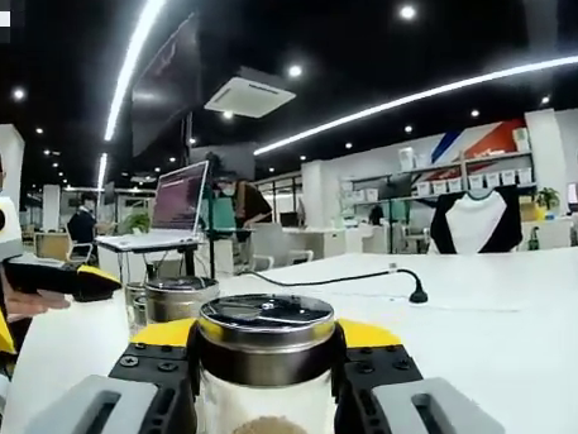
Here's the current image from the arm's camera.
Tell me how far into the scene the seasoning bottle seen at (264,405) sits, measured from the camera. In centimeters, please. 8.1
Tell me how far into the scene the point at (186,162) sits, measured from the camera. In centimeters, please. 92.9
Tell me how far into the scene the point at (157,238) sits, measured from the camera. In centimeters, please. 75.5
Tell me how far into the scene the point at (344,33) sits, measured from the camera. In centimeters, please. 244.9
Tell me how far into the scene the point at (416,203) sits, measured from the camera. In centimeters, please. 471.1
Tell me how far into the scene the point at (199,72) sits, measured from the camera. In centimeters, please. 64.4
